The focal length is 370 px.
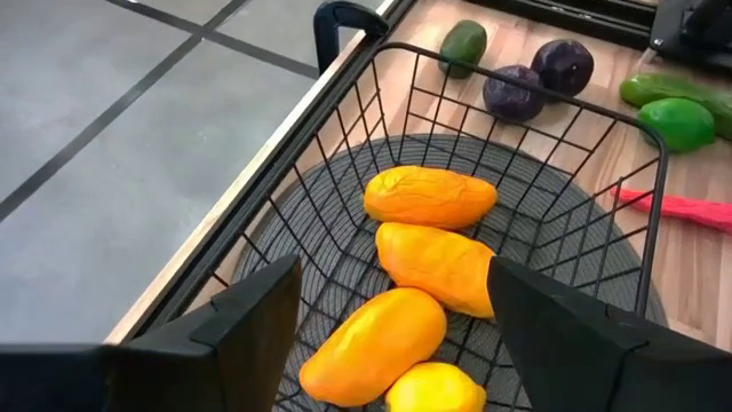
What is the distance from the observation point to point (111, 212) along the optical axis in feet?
4.271

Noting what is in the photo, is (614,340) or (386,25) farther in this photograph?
(386,25)

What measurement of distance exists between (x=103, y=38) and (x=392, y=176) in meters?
2.105

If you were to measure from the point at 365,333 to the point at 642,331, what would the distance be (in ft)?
0.677

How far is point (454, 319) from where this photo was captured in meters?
0.305

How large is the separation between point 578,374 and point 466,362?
0.793 ft

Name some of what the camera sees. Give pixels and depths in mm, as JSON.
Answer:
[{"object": "yellow lemon", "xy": [435, 388], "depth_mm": 240}]

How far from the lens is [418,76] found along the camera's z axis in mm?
450

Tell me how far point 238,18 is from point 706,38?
1.890 meters

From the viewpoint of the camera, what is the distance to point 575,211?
1.169ft

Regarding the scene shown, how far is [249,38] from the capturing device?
1751 millimetres

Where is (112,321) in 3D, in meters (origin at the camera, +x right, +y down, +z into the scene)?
(-0.781, 0.341, 1.120)

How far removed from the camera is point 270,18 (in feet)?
5.981

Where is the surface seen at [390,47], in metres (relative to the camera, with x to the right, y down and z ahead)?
(0.018, -0.131, 0.299)

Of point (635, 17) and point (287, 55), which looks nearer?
point (635, 17)

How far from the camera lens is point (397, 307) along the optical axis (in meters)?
0.261

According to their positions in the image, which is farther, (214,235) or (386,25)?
(386,25)

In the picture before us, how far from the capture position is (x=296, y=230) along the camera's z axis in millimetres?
350
